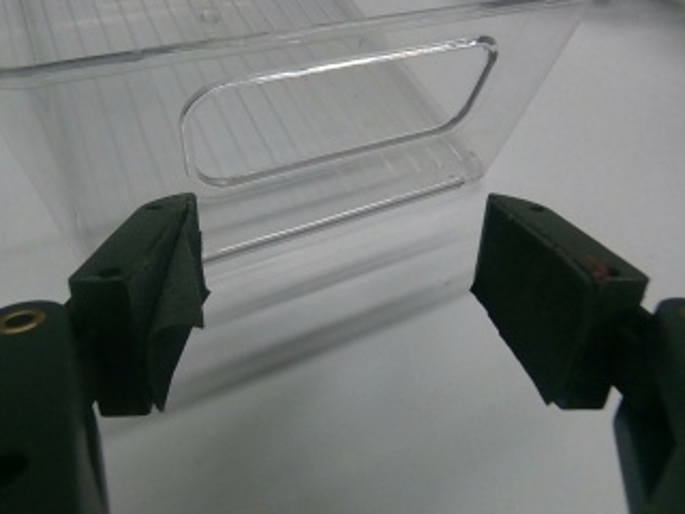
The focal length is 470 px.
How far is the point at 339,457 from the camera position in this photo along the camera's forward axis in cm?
13.0

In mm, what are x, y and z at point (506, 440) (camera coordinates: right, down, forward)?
(49, 55, 141)

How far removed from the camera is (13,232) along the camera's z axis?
0.146 m

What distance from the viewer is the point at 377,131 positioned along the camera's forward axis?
199 mm

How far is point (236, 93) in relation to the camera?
0.645 feet

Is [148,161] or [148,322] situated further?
[148,161]

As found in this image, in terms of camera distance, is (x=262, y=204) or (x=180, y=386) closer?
(x=180, y=386)

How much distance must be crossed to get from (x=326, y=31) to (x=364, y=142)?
9.9 centimetres

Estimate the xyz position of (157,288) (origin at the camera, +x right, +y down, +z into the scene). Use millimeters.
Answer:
(-33, 6, 81)

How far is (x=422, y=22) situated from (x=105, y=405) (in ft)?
0.337

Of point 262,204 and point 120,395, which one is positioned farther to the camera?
point 262,204

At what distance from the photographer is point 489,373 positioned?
0.497 feet

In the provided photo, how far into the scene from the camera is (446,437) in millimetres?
138

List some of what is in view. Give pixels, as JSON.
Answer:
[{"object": "clear plastic bin", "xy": [219, 106]}]

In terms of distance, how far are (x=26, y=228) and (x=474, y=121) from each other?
15.3cm

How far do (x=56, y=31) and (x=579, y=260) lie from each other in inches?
8.97

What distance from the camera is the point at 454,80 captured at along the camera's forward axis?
0.750 ft

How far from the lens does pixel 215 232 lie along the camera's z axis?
0.159 m
